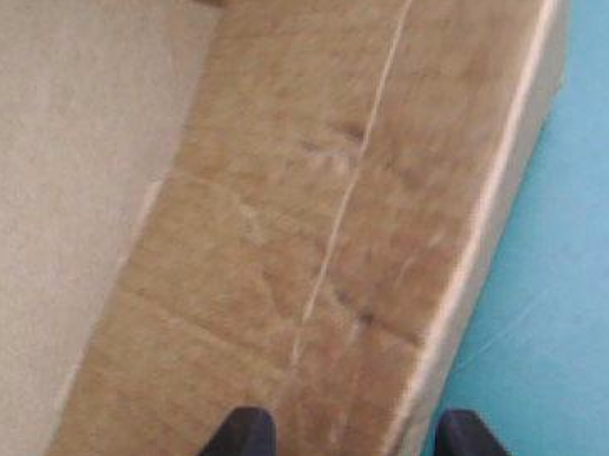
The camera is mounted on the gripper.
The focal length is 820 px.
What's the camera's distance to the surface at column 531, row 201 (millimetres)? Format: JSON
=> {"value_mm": 235}
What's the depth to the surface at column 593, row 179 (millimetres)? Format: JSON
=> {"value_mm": 232}
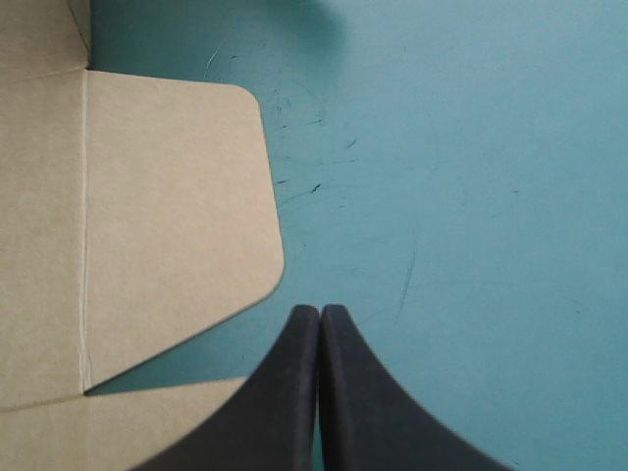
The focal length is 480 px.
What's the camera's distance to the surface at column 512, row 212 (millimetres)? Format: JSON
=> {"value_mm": 238}
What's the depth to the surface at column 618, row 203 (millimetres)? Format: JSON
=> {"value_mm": 237}
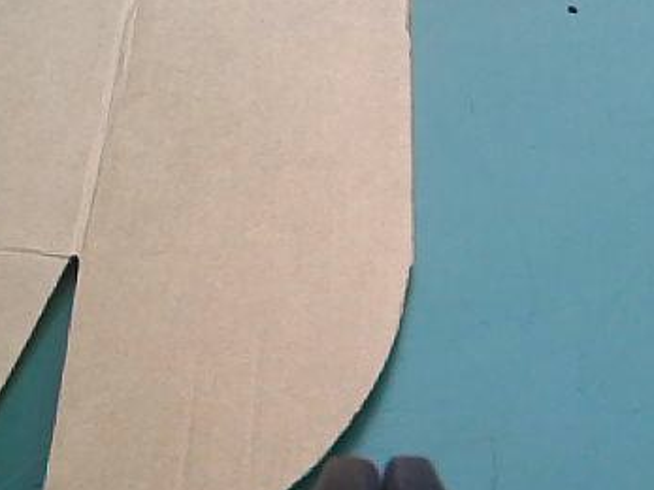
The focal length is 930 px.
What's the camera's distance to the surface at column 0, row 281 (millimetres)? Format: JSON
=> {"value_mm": 274}
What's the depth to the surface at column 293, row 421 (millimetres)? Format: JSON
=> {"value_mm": 250}
